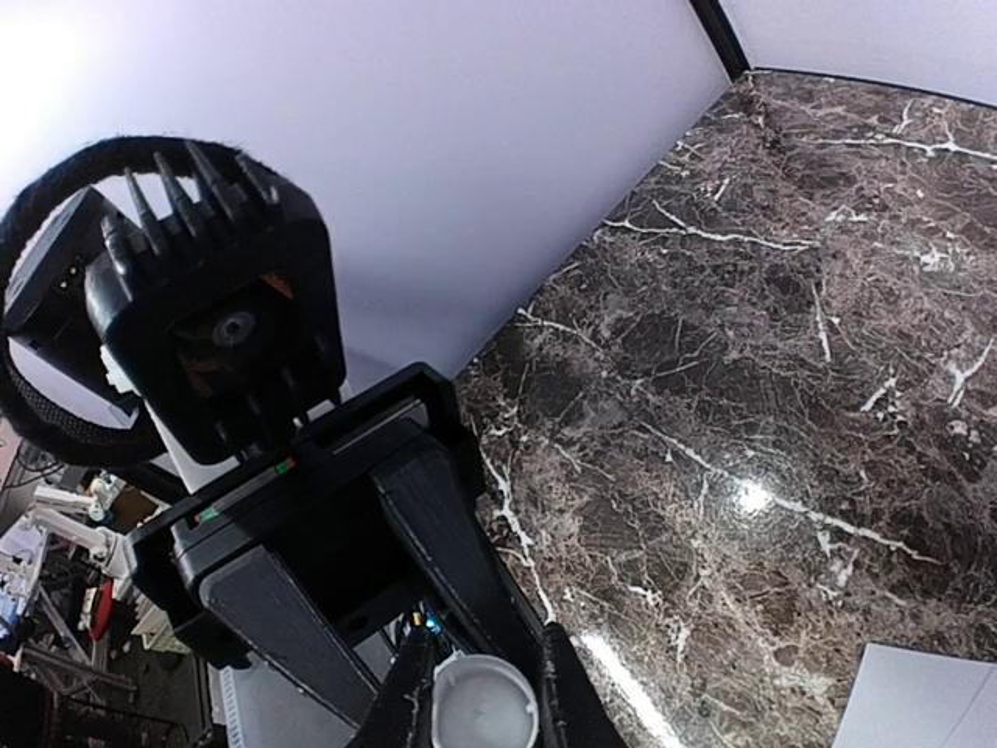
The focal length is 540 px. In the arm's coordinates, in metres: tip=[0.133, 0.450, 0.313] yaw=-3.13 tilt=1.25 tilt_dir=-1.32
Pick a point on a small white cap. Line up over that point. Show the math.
Small white cap: at (483, 697)
Where the gripper would land: (485, 646)
Offset right in the picture ~ 0.011 m
Offset up in the picture ~ -0.013 m
Picture right, in the arm's axes = (cos(yaw), sin(yaw)) = (cos(-3.13), sin(-3.13)) = (-1.000, -0.012)
Picture up, in the arm's axes = (-sin(yaw), cos(yaw)) = (0.012, -1.000)
Move = offset right * picture right + offset up * picture up = 0.011 * (-1.000, -0.012) + (-0.013) * (0.012, -1.000) = (-0.011, 0.013) m
Goal = tip + move = (0.133, 0.450) + (-0.011, 0.013) = (0.122, 0.463) m
Length of the move = sqrt((-0.011)**2 + 0.013**2) = 0.017 m
Already lined up (within 0.02 m)? 0.017 < 0.02, so yes
